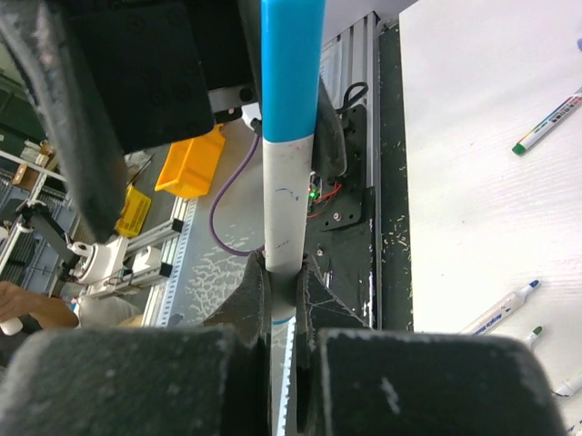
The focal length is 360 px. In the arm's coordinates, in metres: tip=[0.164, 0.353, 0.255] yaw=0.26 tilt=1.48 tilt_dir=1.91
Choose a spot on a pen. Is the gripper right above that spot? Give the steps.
Pen: at (566, 108)
Where the gripper would land: (286, 259)
Gap right in the picture ≈ 0.134 m
Gap up in the picture ≈ 0.193 m
Picture right, in the arm's axes = (cos(yaw), sin(yaw)) = (cos(0.26), sin(0.26)) = (0.966, 0.257)
Picture up, in the arm's axes = (-sin(yaw), cos(yaw)) = (-0.257, 0.966)
Move = gap right × picture right + gap up × picture up = 0.134 × (0.966, 0.257) + 0.193 × (-0.257, 0.966) = (0.080, 0.221) m
New position = tip + move = (0.164, 0.353) + (0.080, 0.221) = (0.244, 0.574) m
Length of the move = √(0.080² + 0.221²) = 0.235 m
Lined up (within 0.02 m)? 0.235 ≥ 0.02, so no
